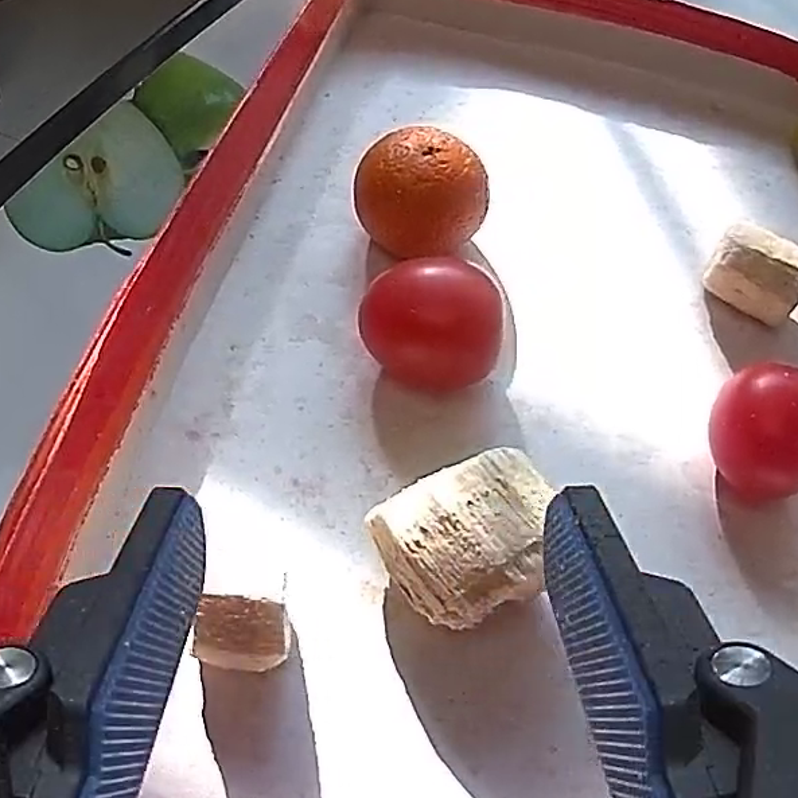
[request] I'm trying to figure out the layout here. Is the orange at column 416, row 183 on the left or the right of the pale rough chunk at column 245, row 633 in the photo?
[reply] right
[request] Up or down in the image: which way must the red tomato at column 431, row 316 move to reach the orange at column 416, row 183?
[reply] up
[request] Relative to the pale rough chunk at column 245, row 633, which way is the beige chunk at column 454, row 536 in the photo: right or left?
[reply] right
